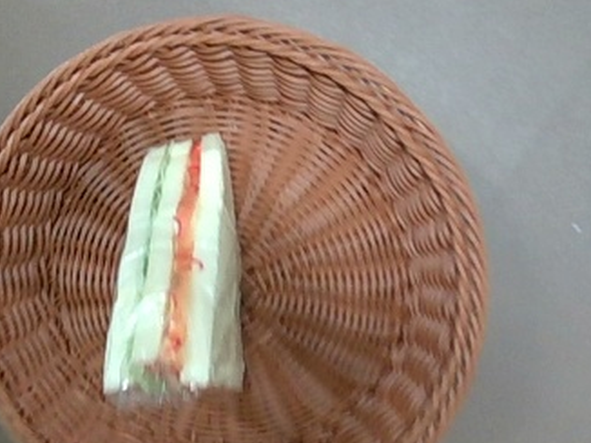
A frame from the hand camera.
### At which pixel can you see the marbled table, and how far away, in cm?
I can't tell, because I don't see any marbled table.

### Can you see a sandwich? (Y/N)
Y

